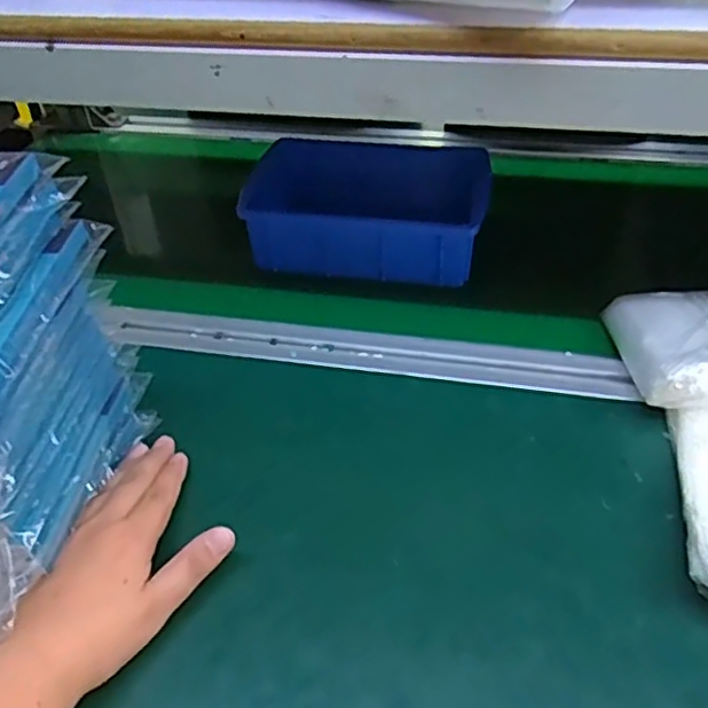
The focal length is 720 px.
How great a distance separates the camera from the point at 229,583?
40.4 cm

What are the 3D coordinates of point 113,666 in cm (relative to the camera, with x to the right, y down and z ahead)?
(-11.8, 15.4, 35.4)

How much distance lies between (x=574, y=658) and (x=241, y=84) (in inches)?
14.72

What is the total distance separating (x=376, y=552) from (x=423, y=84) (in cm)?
27.2

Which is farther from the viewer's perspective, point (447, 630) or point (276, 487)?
point (276, 487)

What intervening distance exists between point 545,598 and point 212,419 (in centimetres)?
24.2

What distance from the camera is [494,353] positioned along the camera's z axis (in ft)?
1.763

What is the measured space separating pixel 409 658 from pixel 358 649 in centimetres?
2.7

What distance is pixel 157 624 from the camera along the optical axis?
1.231ft

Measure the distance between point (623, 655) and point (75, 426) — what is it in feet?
1.040

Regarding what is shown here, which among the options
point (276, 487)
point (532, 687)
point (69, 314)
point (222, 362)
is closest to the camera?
point (532, 687)

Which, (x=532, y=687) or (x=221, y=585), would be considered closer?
(x=532, y=687)

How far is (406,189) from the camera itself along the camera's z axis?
0.650m

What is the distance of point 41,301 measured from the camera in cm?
36.5

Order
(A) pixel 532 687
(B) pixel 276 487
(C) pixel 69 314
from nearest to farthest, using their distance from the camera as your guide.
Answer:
(A) pixel 532 687 → (C) pixel 69 314 → (B) pixel 276 487

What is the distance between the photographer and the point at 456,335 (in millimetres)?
573

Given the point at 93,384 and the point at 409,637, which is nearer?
the point at 409,637

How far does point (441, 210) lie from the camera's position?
2.147 ft

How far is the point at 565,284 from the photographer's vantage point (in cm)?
79.8

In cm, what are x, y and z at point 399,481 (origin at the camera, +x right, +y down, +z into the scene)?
(2.8, 8.0, 45.1)

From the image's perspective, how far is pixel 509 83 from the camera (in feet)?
1.309

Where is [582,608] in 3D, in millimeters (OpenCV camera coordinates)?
(124, 138, 388)

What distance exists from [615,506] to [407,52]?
0.295 meters
